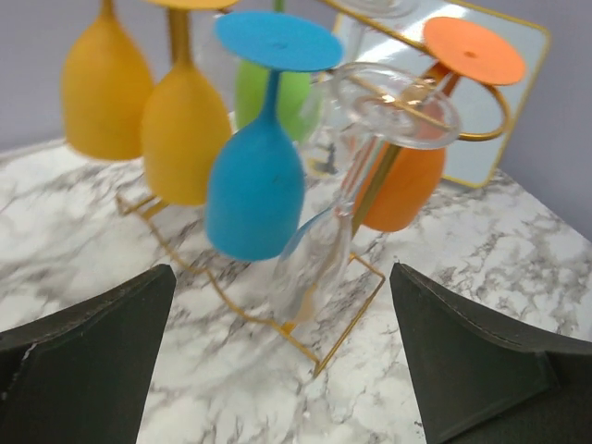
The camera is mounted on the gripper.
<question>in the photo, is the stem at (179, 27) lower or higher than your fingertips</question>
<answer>Higher.</answer>
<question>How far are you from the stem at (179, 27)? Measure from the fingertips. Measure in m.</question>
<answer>About 0.199 m.</answer>
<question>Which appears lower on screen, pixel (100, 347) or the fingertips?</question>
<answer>Pixel (100, 347).</answer>
